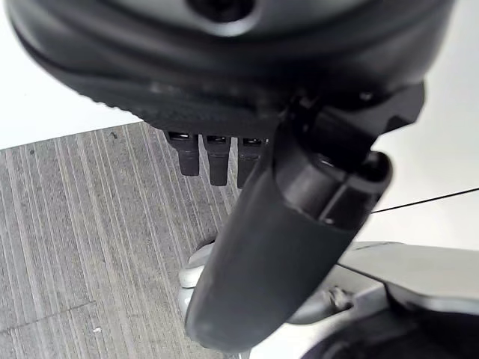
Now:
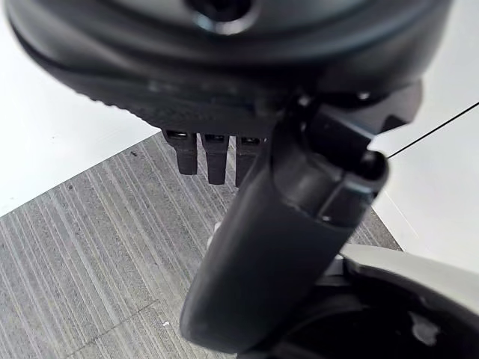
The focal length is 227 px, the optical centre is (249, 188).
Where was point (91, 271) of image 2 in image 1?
[28, 251]
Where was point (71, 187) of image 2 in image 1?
[33, 152]
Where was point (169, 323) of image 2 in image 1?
[100, 330]
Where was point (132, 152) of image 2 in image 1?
[112, 133]
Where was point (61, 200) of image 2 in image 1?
[17, 164]
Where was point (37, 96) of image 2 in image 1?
[17, 46]
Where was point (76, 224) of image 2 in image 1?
[26, 194]
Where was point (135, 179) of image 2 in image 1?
[107, 163]
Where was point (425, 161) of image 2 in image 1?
[409, 229]
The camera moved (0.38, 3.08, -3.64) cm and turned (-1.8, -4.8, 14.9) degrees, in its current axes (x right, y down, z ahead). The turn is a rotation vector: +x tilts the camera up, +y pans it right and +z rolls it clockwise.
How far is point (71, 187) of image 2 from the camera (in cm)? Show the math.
Same point in image 1: (33, 152)
Lens distortion: small
Without the rotation = (33, 152) rotated by (1.8, 4.8, -14.9) degrees = (64, 198)
Parallax in y = 198 - 187 = 11 px
Pixels from centre = 198 - 188 = 10 px
Depth = (focal length * move down - pixels from centre * move ahead) / parallax = (227 * 3.08 - 10 * (-3.64)) / 11 = (699.16 - (-36.4)) / 11 = 735.56 / 11 = 66.9 cm
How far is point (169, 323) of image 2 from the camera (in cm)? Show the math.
Same point in image 1: (100, 330)
Lens distortion: small
Without the rotation = (100, 330) rotated by (1.8, 4.8, -14.9) degrees = (166, 344)
Parallax in y = 344 - 323 = 21 px
Pixels from centre = 344 - 188 = 156 px
Depth = (focal length * move down - pixels from centre * move ahead) / parallax = (227 * 3.08 - 156 * (-3.64)) / 21 = (699.16 - (-567.84)) / 21 = 1267 / 21 = 60.3 cm
